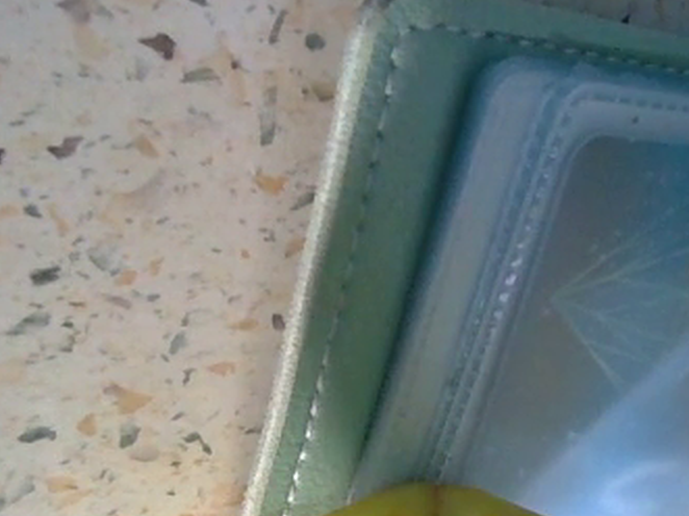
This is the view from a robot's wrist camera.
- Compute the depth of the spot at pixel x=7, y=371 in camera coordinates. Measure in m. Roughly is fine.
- approx. 0.07 meters
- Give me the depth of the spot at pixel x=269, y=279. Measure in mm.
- approx. 80 millimeters
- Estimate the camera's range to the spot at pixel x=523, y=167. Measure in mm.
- approx. 77 millimeters
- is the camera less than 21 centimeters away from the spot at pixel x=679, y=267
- yes
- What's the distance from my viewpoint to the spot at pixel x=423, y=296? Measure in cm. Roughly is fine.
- approx. 8 centimeters
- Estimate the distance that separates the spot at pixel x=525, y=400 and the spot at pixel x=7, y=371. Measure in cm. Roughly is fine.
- approx. 5 centimeters
